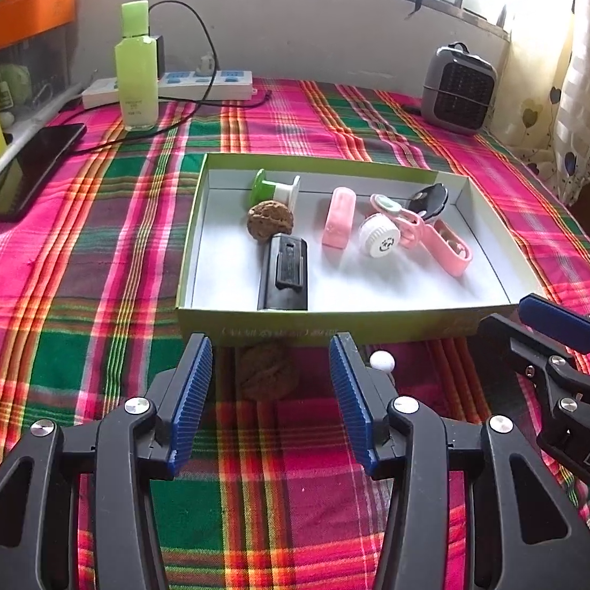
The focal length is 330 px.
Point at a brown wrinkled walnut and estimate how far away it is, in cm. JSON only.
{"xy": [267, 370], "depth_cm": 14.7}
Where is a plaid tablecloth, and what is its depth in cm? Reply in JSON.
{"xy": [66, 301], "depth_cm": 18.4}
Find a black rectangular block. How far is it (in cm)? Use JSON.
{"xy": [285, 275], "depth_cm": 18.3}
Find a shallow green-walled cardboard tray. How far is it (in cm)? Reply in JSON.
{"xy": [339, 322], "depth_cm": 16.0}
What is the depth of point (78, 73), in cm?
50.9
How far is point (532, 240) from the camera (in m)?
0.268
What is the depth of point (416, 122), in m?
0.445
